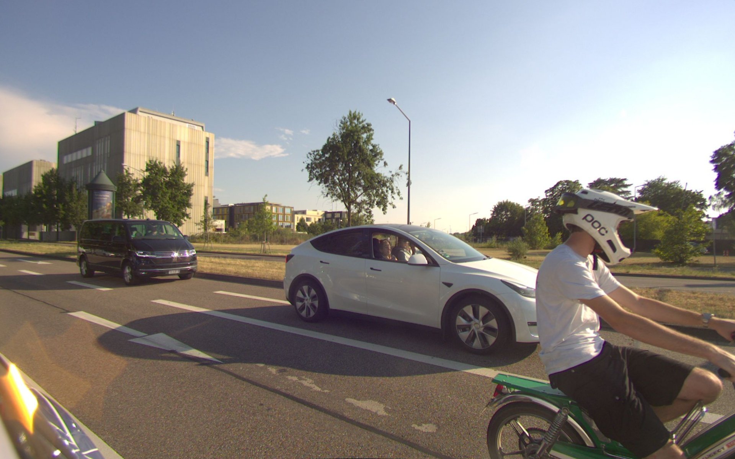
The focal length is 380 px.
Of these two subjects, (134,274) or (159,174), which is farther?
(159,174)

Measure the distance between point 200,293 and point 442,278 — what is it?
685 cm

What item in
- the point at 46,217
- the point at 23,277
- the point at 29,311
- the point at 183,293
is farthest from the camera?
the point at 46,217

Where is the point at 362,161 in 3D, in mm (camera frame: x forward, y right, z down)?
(28496, 28, -4860)

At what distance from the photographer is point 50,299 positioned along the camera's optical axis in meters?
8.83

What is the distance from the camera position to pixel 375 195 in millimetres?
26638

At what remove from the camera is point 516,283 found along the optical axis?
4.45 metres

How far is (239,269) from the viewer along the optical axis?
14391 millimetres

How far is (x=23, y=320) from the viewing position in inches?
261

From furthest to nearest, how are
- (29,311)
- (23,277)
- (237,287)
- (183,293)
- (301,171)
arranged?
(301,171) → (23,277) → (237,287) → (183,293) → (29,311)

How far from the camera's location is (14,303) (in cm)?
835

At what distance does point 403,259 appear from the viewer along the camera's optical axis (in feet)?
20.9

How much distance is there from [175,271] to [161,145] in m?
74.5

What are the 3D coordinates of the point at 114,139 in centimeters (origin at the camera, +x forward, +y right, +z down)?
(7327, -4750, -1661)

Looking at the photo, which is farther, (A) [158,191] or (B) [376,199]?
(A) [158,191]

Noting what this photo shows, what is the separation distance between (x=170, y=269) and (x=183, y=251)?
27.5 inches

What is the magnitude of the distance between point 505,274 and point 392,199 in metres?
24.8

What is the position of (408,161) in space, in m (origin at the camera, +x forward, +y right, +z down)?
(26.08, 3.17, -4.44)

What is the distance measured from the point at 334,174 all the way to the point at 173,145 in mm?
61176

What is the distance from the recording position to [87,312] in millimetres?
7312

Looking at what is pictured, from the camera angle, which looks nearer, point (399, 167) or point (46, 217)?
point (399, 167)

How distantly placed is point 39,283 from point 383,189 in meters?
20.5

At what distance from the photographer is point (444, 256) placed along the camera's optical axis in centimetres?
505
